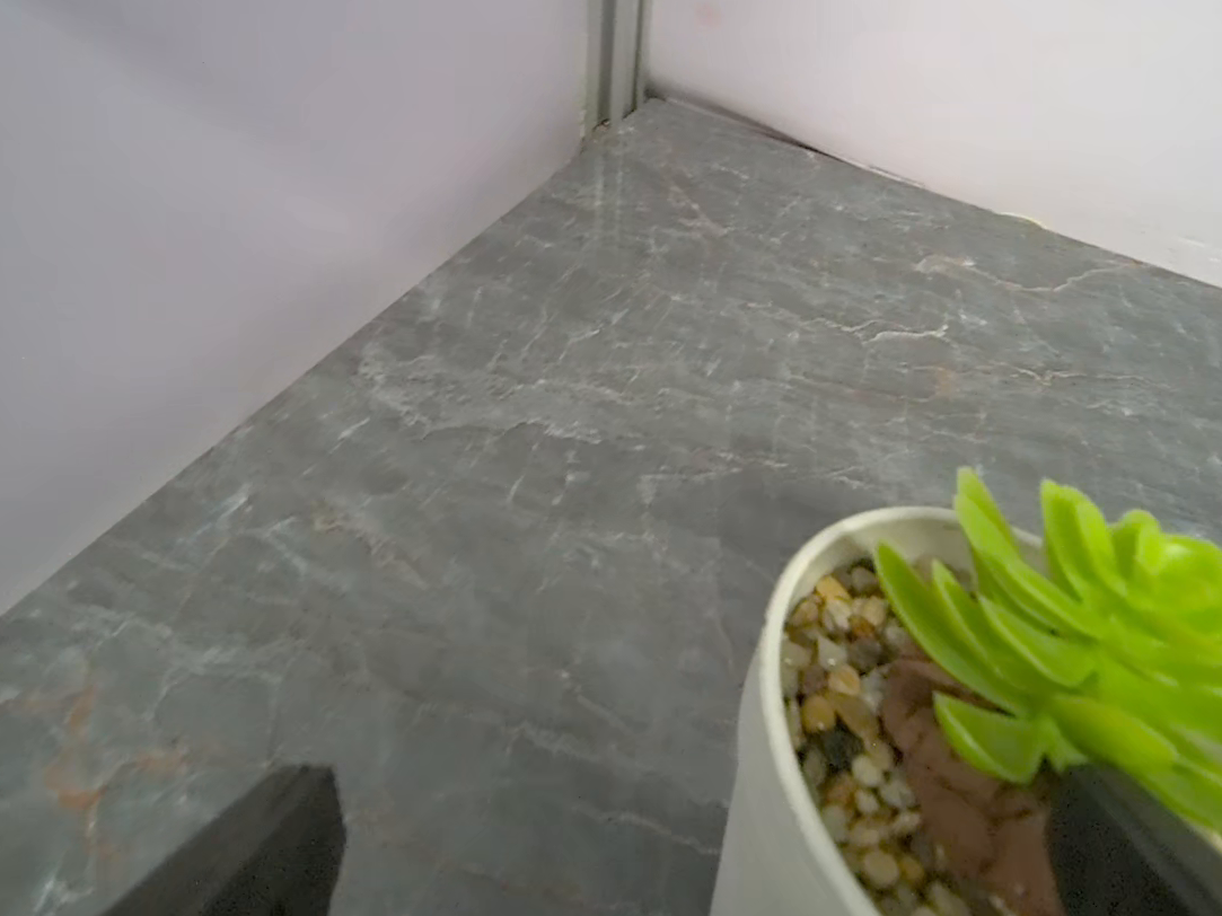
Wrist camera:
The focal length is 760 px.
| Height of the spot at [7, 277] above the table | 0.063 m |
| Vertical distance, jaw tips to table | 0.106 m |
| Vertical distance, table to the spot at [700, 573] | 0.000 m |
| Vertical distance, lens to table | 0.207 m |
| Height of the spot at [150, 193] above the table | 0.066 m |
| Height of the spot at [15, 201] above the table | 0.081 m |
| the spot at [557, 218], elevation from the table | 0.000 m |
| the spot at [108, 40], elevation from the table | 0.110 m |
